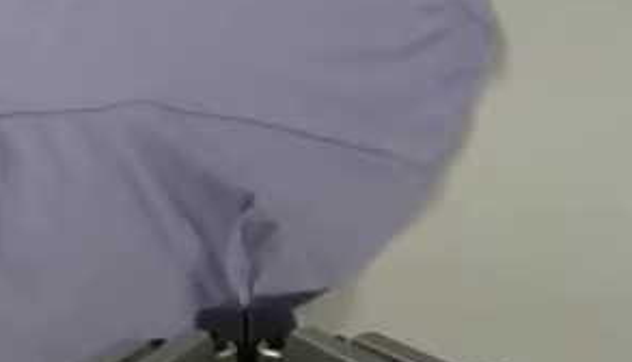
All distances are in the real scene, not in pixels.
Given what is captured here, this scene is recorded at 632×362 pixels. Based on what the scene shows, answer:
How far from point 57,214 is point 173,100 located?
0.084 meters

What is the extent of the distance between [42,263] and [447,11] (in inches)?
10.15

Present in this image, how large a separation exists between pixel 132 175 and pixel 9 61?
0.355 feet

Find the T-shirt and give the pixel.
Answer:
(104, 1)

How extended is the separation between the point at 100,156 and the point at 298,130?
8.6 centimetres

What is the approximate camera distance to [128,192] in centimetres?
27.9

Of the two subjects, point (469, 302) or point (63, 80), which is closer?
point (469, 302)

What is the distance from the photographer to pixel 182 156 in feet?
0.966

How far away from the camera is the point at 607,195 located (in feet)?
0.991

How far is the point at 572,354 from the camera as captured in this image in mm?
242

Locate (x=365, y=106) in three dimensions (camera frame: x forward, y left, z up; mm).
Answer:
(332, -22, 34)

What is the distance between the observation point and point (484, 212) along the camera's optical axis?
0.950 ft

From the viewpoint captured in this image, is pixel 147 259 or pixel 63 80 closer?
pixel 147 259

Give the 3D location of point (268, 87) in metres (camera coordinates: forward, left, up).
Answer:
(0.338, 0.023, 0.044)

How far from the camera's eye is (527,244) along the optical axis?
27.8 centimetres

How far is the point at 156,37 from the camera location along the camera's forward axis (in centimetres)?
36.4

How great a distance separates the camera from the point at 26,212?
267 millimetres

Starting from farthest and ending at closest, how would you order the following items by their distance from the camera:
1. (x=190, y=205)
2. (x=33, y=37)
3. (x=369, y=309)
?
(x=33, y=37) → (x=190, y=205) → (x=369, y=309)
